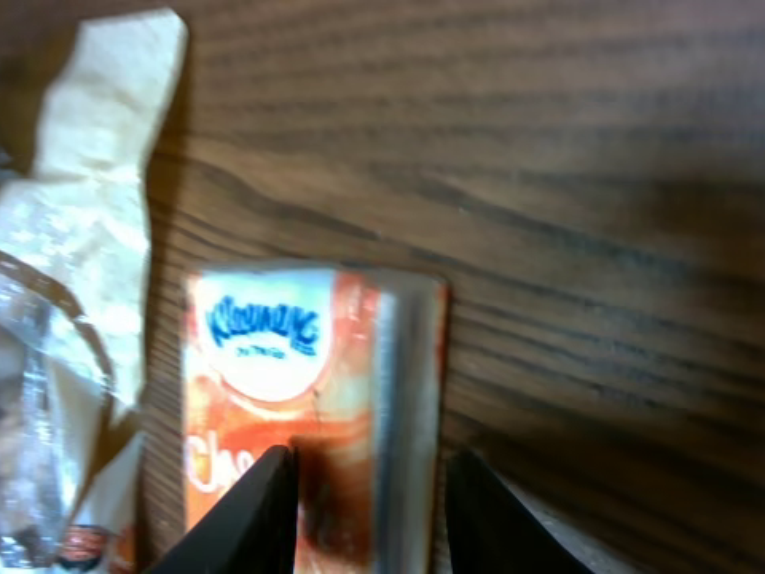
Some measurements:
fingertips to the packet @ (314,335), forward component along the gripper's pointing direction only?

Still 0.4 inches.

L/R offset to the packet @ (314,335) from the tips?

Something like 0.4 inches to the left.

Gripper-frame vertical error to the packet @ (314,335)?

Move 0.9 inches up.

